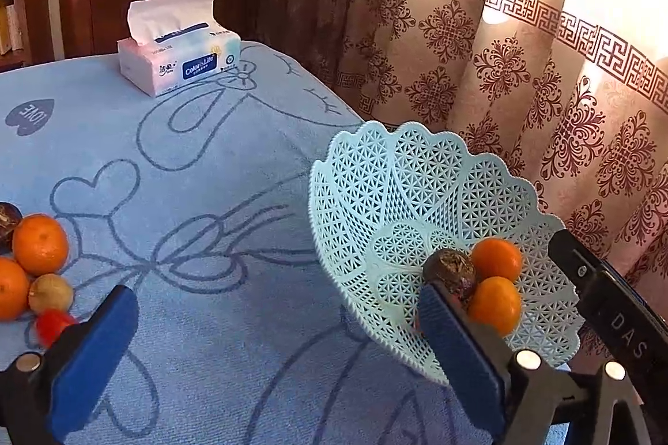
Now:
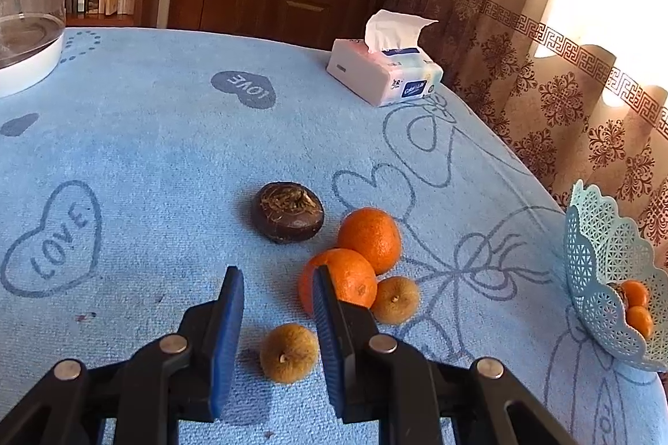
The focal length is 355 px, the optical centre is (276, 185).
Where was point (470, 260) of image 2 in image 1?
[180, 248]
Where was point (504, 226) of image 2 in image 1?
[260, 199]
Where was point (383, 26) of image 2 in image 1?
[152, 14]
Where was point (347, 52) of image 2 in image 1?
[125, 51]
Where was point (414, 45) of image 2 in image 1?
[203, 20]
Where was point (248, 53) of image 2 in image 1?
[50, 78]
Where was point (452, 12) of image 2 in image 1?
out of view
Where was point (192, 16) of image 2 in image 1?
[84, 34]
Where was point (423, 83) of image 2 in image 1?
[211, 57]
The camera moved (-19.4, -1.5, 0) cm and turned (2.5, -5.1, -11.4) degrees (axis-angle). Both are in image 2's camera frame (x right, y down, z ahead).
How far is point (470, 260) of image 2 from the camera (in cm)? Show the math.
Match in image 1: (180, 248)
Lens distortion: too large to triangulate
Depth ≈ 22.8 cm
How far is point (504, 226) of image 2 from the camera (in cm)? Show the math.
Match in image 1: (260, 199)
Lens distortion: too large to triangulate
Depth ≈ 26.8 cm
